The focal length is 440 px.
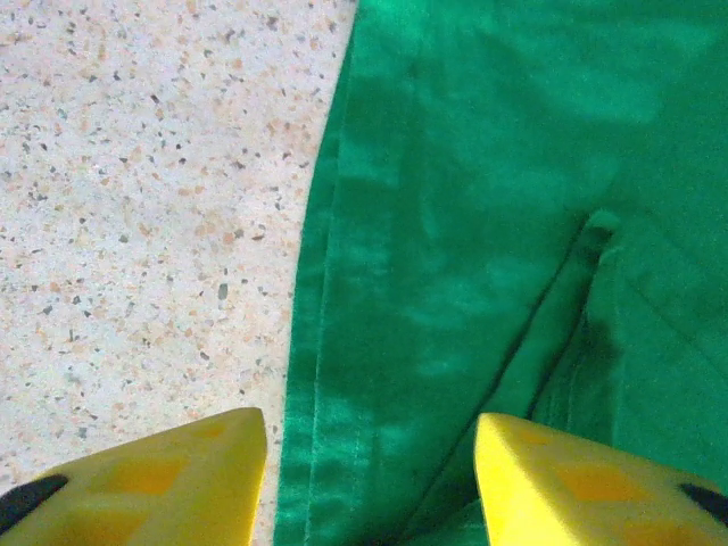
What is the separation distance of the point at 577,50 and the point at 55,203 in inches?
7.03

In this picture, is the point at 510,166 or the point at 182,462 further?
the point at 510,166

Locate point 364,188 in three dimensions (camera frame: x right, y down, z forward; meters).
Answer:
(0.000, -0.027, 0.143)

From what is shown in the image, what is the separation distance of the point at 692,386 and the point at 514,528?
104mm

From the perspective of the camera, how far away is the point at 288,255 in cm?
14.5

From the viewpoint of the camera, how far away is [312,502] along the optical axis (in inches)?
5.72

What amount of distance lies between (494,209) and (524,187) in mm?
12

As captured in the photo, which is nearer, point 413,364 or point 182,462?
point 182,462

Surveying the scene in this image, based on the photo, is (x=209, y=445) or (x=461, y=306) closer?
(x=209, y=445)

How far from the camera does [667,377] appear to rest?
0.454 feet

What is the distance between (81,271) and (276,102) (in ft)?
0.285

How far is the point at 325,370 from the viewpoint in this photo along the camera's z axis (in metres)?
0.144

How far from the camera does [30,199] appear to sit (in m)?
0.149

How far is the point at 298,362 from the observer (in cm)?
14.5

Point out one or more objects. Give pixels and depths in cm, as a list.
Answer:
- shirt (478, 228): 14.1 cm

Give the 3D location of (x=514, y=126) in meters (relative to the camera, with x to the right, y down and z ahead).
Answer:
(0.048, -0.046, 0.140)

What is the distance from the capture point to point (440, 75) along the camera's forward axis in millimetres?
141

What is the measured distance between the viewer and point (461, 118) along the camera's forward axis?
140 mm
